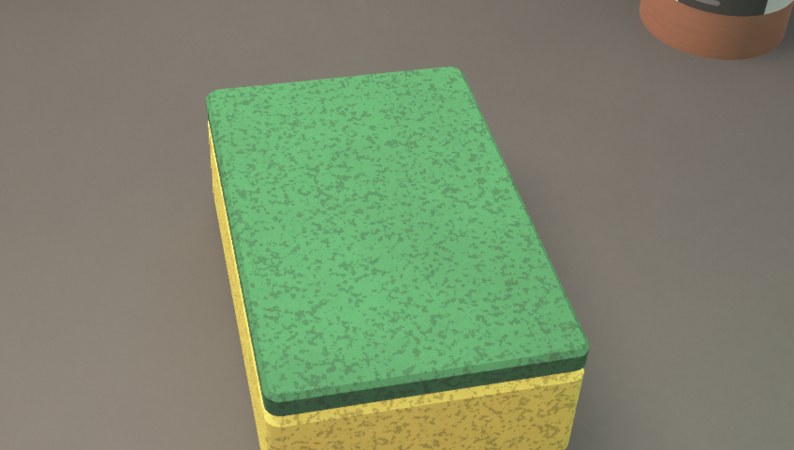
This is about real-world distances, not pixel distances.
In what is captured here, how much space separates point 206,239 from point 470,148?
2.69 inches

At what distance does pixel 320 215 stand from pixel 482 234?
34 millimetres

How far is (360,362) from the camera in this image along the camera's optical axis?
0.727 ft

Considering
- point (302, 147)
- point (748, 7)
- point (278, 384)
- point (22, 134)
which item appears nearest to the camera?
point (278, 384)

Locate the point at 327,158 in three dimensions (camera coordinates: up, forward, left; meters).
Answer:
(0.014, 0.265, 0.015)

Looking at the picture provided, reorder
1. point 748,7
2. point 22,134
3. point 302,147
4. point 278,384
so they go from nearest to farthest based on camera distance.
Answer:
point 278,384 → point 302,147 → point 22,134 → point 748,7

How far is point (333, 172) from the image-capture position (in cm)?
26.2

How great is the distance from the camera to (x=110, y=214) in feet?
0.970

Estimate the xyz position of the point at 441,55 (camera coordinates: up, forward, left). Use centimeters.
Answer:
(4.9, 35.2, -1.3)

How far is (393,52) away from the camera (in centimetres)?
35.3

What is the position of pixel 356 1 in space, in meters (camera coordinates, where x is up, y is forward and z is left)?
(0.068, 0.372, 0.012)

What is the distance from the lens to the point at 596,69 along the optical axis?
1.149 feet

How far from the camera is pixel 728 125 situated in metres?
0.333

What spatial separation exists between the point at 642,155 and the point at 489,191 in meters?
0.078

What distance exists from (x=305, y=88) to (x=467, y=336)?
8.4 centimetres

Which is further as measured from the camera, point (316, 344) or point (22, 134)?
point (22, 134)

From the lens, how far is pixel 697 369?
10.48 inches

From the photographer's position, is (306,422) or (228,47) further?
(228,47)

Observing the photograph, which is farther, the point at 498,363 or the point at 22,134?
the point at 22,134

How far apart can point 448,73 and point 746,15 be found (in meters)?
0.106

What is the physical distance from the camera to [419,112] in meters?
0.279

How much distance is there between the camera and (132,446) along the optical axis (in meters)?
0.244

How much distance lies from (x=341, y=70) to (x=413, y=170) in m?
0.090
